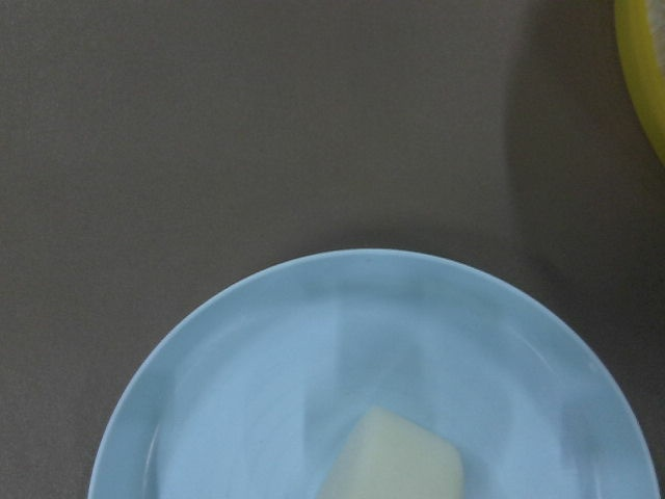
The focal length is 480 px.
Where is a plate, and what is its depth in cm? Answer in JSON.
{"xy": [260, 365], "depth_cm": 17.5}
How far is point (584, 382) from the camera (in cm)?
15.8
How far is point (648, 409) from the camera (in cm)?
17.4
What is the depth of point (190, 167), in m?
0.184
